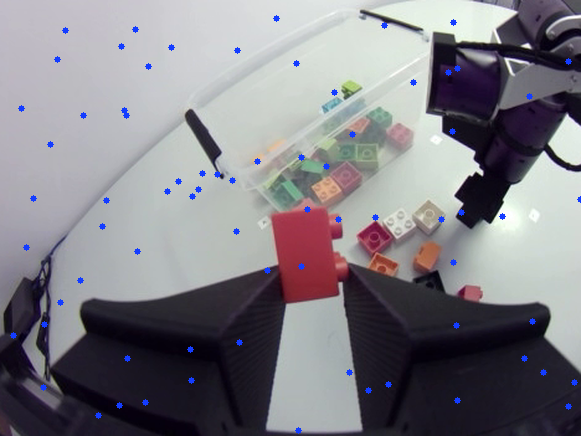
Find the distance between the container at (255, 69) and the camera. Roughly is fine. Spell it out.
thirty-three centimetres
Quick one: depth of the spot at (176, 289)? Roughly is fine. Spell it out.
forty-one centimetres
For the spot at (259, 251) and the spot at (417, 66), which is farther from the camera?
the spot at (259, 251)
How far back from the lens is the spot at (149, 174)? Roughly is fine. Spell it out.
fifty-six centimetres
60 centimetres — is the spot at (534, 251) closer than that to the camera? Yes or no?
yes
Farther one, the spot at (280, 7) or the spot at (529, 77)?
the spot at (280, 7)
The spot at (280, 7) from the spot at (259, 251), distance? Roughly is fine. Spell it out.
fifty-seven centimetres
